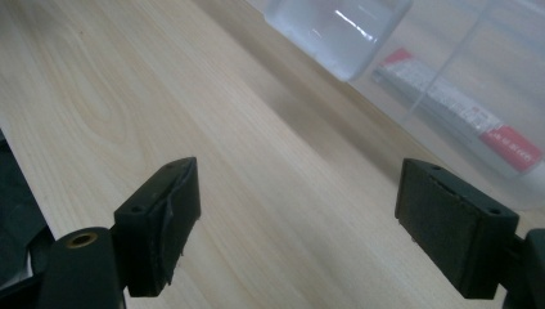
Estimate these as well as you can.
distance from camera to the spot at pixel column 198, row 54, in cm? 22.1 cm
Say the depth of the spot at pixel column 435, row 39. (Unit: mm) 221 mm
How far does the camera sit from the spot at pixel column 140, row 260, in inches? 2.6 in
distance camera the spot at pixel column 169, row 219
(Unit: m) 0.073 m
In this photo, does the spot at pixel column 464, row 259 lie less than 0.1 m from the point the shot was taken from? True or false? True
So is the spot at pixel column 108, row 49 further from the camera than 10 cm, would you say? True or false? True
